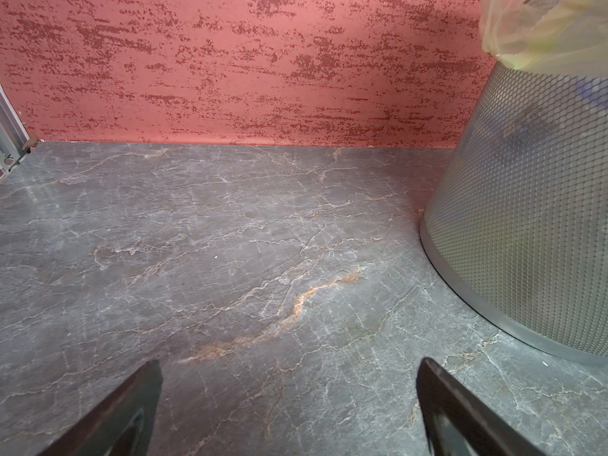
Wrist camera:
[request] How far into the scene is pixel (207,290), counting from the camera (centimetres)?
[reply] 22.1
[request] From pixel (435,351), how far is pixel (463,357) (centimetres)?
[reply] 2.3
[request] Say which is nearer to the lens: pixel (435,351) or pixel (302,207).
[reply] pixel (435,351)
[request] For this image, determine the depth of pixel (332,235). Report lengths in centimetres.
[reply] 29.5
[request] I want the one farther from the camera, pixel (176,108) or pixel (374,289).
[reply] pixel (176,108)
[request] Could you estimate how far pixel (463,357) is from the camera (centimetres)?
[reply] 21.9
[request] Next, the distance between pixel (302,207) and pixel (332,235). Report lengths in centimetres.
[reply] 5.2
